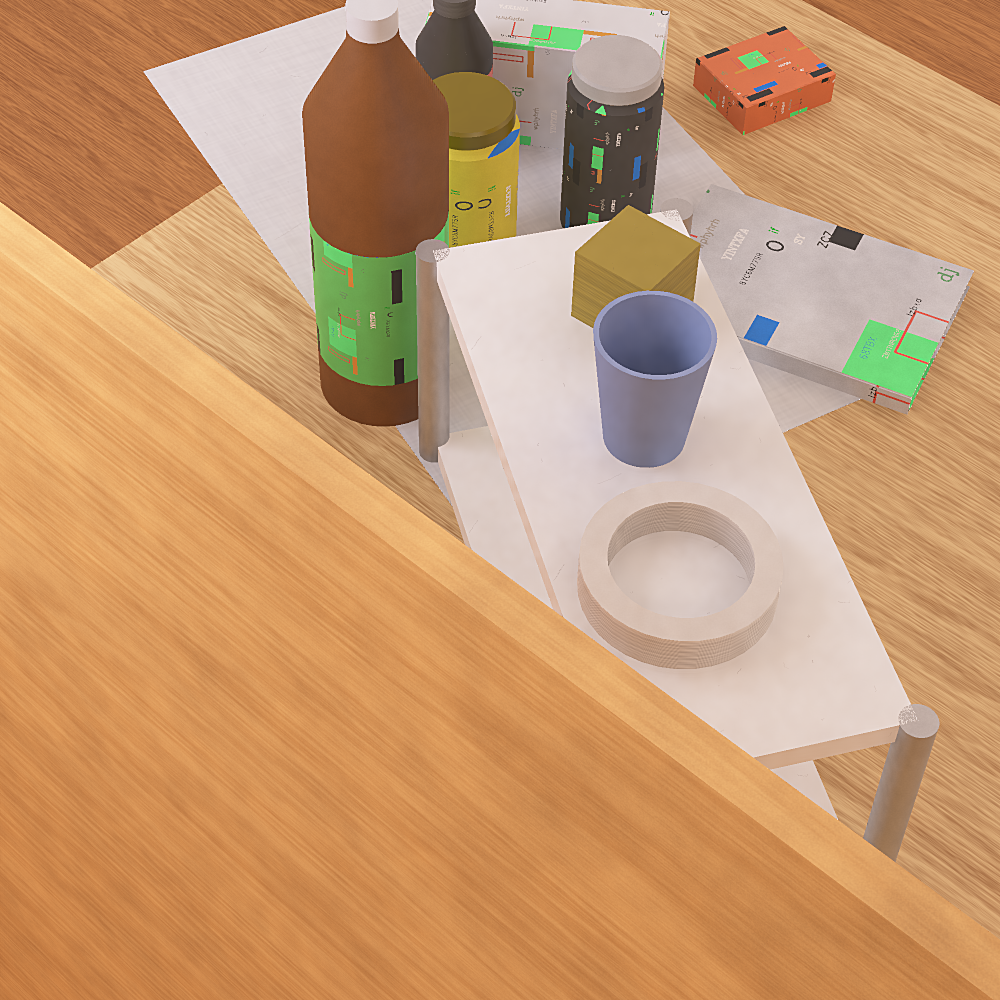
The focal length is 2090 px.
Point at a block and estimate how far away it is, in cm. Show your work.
Pixel: (632, 263)
Opposite edges: (574, 264), (696, 271)
Size in the image = √((696 - 574)² + (271 - 264)²) = 122 px
Physical size ≈ 7.1 cm
Depth = focal length · physical size / size in the image = 2090 · 7.1 / 122 = 121.6 cm
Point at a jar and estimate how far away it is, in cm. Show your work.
Pixel: (611, 130)
Opposite edges: (565, 130), (659, 135)
Size in the image = √((659 - 565)² + (135 - 130)²) = 94 px
Physical size ≈ 6.5 cm
Depth = focal length · physical size / size in the image = 2090 · 6.5 / 94 = 144.5 cm
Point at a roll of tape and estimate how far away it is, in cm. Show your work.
Pixel: (668, 632)
Opposite edges: (578, 562), (780, 587)
Size in the image = √((780 - 578)² + (587 - 562)²) = 204 px
Physical size ≈ 10.4 cm
Depth = focal length · physical size / size in the image = 2090 · 10.4 / 204 = 106.5 cm
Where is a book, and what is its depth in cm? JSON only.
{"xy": [827, 297], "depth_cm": 146.6}
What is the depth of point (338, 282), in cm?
131.0
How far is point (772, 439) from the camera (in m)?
1.16
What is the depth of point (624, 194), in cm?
147.0
